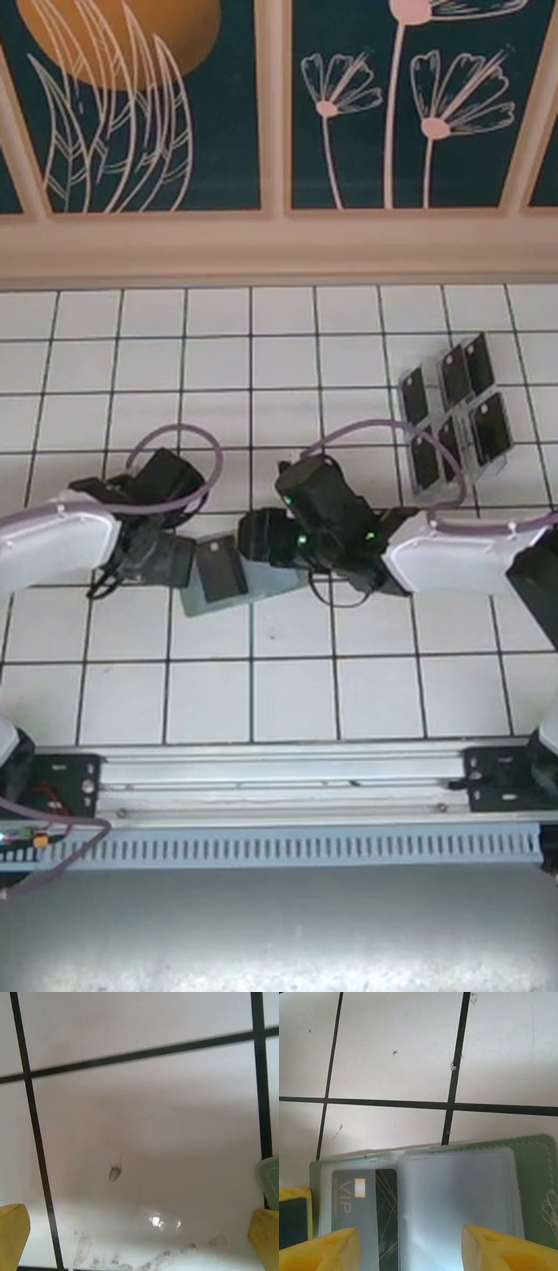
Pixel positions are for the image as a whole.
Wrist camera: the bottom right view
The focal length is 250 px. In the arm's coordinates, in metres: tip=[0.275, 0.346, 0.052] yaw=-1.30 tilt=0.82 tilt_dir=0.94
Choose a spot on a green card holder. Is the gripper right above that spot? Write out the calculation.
Green card holder: at (535, 1173)
Going straight down, the gripper lands at: (452, 1225)
Offset right in the picture ≈ 0.039 m
Offset up in the picture ≈ 0.024 m
Picture right, in the arm's axes = (cos(yaw), sin(yaw)) = (cos(-1.30), sin(-1.30)) = (0.267, -0.964)
Picture up, in the arm's axes = (-sin(yaw), cos(yaw)) = (0.964, 0.267)
Move = offset right · picture right + offset up · picture up = 0.039 · (0.267, -0.964) + 0.024 · (0.964, 0.267) = (0.034, -0.031) m
Goal = tip + move = (0.275, 0.346) + (0.034, -0.031) = (0.309, 0.315) m
Distance to move = √(0.034² + (-0.031)²) = 0.046 m
Lined up (within 0.02 m)? 0.046 ≥ 0.02, so no
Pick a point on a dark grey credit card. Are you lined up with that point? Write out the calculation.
Dark grey credit card: at (363, 1212)
Going straight down, the gripper lands at: (452, 1225)
Offset right in the picture ≈ -0.058 m
Offset up in the picture ≈ 0.005 m
Picture right, in the arm's axes = (cos(yaw), sin(yaw)) = (cos(-1.30), sin(-1.30)) = (0.267, -0.964)
Picture up, in the arm's axes = (-sin(yaw), cos(yaw)) = (0.964, 0.267)
Move = offset right · picture right + offset up · picture up = -0.058 · (0.267, -0.964) + 0.005 · (0.964, 0.267) = (-0.011, 0.057) m
Goal = tip + move = (0.275, 0.346) + (-0.011, 0.057) = (0.264, 0.403) m
Distance to move = √((-0.011)² + 0.057²) = 0.058 m
Lined up (within 0.02 m)? 0.058 ≥ 0.02, so no
